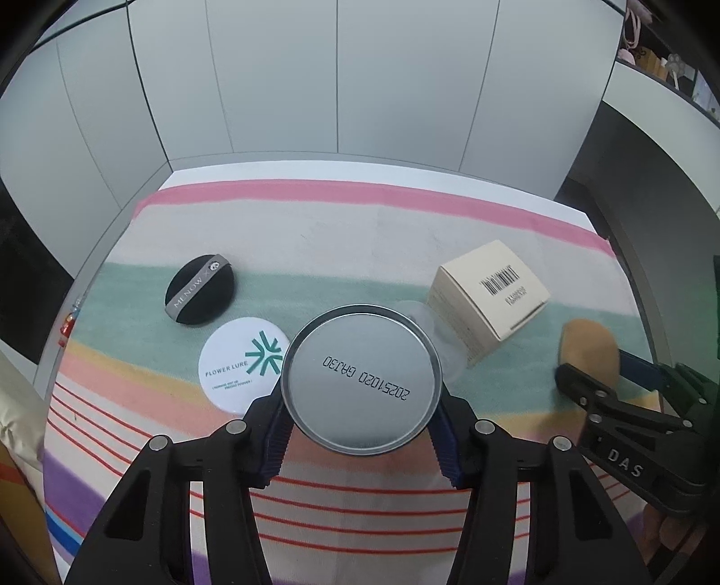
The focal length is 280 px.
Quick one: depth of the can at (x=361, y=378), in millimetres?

93 millimetres from the camera.

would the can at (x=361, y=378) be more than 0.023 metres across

yes

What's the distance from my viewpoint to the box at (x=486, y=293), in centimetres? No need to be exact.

Maybe 13 centimetres.

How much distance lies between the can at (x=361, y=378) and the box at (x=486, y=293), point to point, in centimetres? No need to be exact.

Roughly 8 centimetres.

